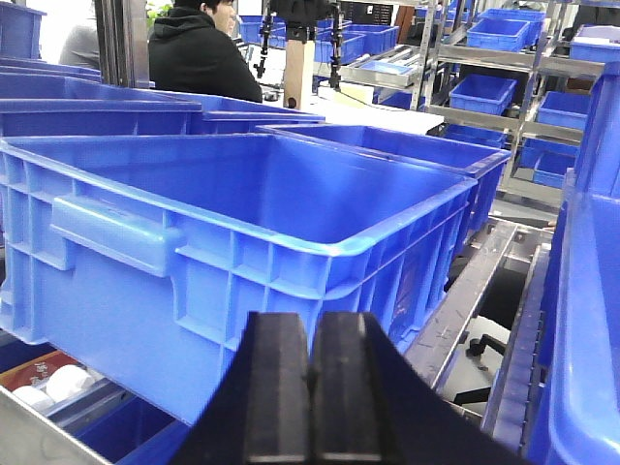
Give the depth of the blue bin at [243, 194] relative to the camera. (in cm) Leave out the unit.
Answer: 67.1
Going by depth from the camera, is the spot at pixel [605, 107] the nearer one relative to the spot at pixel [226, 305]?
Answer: No.
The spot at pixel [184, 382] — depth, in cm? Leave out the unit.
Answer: 31.5
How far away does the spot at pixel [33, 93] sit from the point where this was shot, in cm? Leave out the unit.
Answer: 86.6
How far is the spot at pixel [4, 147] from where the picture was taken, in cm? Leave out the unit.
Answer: 34.5
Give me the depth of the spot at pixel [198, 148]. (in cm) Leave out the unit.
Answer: 57.8
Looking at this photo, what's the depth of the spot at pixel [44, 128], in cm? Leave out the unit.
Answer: 57.7
